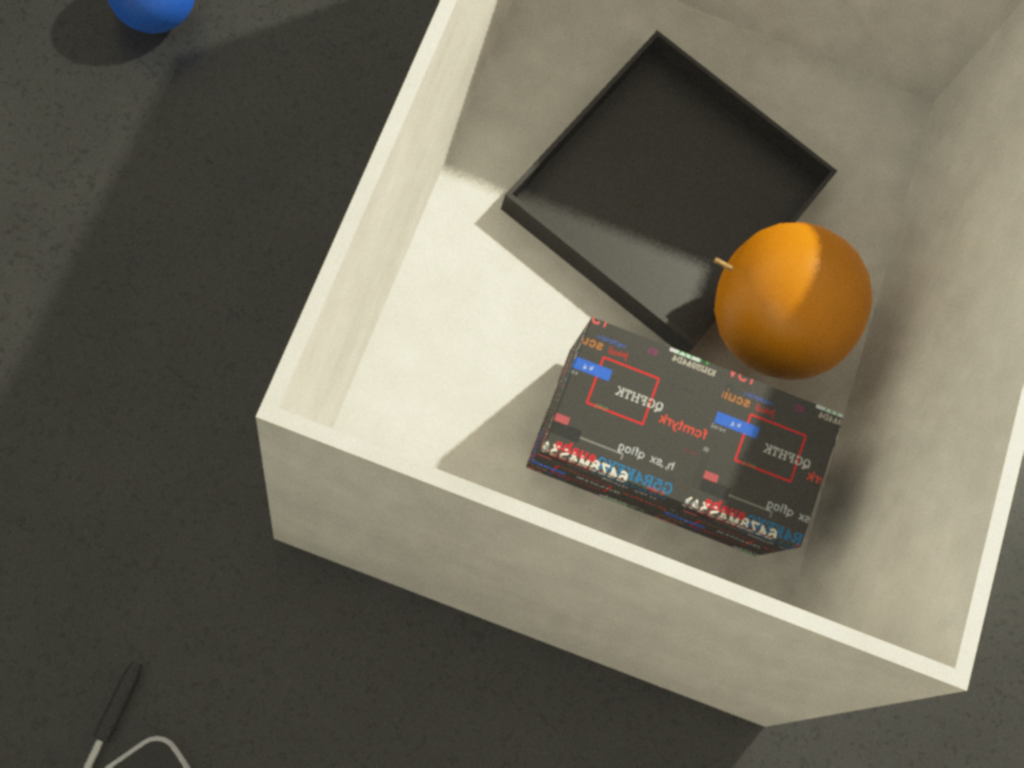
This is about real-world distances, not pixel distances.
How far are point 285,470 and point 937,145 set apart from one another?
1.400ft

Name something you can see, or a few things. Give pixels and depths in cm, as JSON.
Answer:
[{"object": "tray", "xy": [664, 188], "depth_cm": 74.7}]

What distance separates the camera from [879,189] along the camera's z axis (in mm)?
769

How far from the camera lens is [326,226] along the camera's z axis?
0.72 metres

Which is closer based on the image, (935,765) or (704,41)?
(935,765)

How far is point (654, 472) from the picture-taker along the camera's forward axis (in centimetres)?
62.2

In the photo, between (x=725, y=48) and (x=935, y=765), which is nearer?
(x=935, y=765)

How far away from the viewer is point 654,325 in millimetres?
717

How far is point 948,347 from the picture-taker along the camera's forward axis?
23.66 inches

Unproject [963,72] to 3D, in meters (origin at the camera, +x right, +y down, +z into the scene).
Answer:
(0.250, -0.173, 0.752)

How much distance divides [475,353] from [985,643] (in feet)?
0.99

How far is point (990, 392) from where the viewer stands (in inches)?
20.93

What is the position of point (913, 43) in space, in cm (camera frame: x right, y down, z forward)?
(22.2, -18.8, 75.1)

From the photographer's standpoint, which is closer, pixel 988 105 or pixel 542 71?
pixel 988 105

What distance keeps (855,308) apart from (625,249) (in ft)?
0.44

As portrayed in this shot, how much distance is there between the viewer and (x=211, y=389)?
0.69 meters

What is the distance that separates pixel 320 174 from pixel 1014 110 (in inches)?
13.81

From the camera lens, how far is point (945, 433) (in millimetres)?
563
